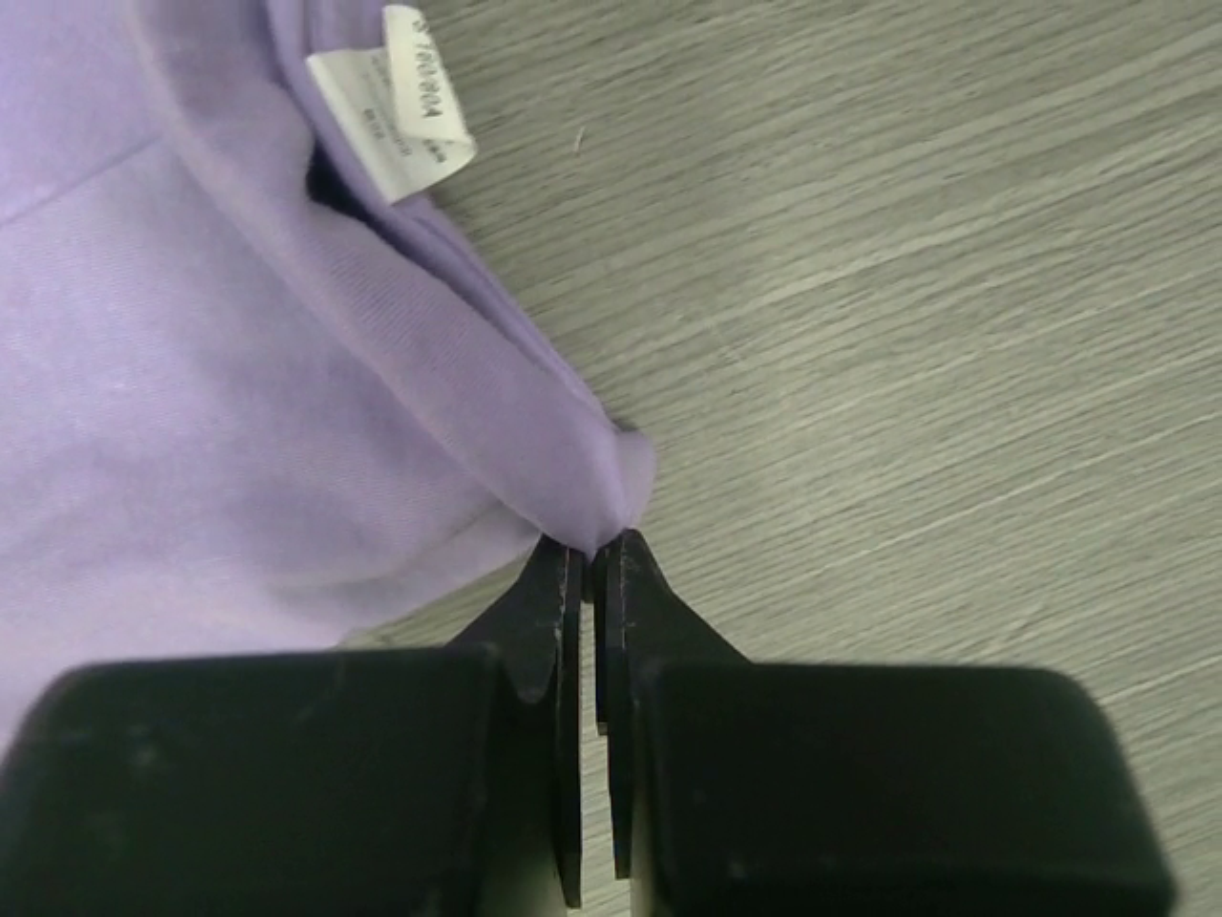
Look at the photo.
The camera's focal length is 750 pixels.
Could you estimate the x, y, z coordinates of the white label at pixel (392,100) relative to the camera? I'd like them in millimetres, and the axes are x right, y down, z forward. (-42, -68, 142)
